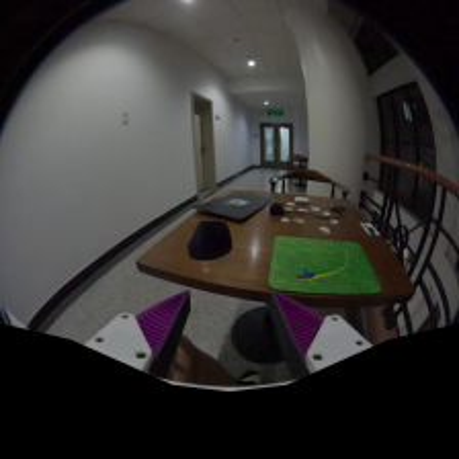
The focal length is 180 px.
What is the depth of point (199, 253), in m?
0.41
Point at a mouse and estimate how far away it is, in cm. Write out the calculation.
Location: (210, 240)
Endpoints: (191, 240), (230, 240)
Size in the image = 230 − 191 = 39 px
True size ≈ 9.3 cm
Depth = focal length × true size ÷ size in the image = 180 × 9.3 ÷ 39 = 42.9 cm
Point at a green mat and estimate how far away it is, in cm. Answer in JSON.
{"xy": [324, 263], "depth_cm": 36.4}
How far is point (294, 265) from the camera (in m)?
0.37
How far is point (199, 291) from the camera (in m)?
1.24
